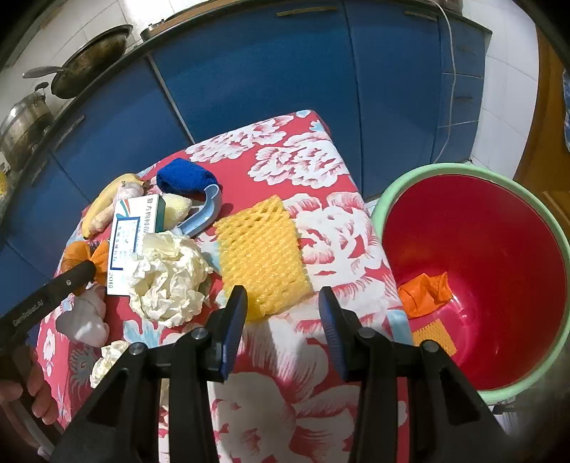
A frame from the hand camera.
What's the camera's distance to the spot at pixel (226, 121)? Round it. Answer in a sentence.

The camera's distance to the spot at pixel (226, 121) comes out to 47cm.

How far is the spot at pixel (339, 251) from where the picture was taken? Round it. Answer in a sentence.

In this image, the depth of the spot at pixel (339, 251) is roughly 15cm.

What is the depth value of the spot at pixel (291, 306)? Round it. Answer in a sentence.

In camera coordinates, the spot at pixel (291, 306) has a depth of 13cm.

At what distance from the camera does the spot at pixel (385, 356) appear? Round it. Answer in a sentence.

Seen from the camera, the spot at pixel (385, 356) lies at a depth of 6cm.

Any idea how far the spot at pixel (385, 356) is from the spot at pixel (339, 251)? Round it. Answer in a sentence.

The 3D distance between the spot at pixel (385, 356) and the spot at pixel (339, 251) comes to 9cm.

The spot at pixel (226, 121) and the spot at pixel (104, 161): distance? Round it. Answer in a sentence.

The segment joining the spot at pixel (226, 121) and the spot at pixel (104, 161) has a length of 35cm.

